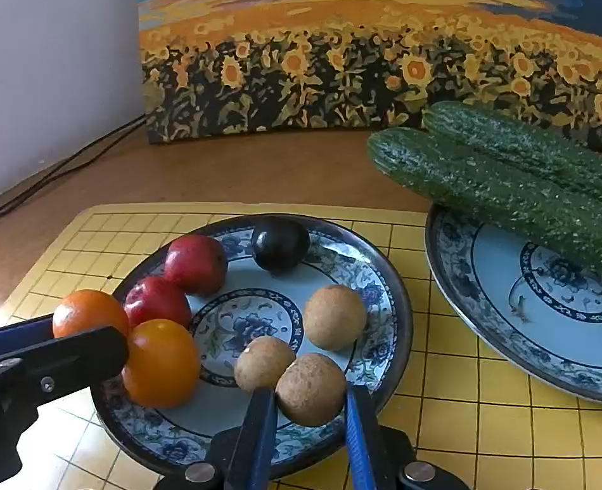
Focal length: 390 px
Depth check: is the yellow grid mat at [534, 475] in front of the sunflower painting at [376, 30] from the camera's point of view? yes
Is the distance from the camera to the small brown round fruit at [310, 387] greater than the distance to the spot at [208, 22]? no
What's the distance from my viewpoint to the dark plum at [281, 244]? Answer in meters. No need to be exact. 0.19 m
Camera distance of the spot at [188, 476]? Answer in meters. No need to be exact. 0.07 m
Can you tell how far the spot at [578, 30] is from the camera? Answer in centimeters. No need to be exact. 26 cm
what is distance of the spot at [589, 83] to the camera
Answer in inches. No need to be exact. 11 in
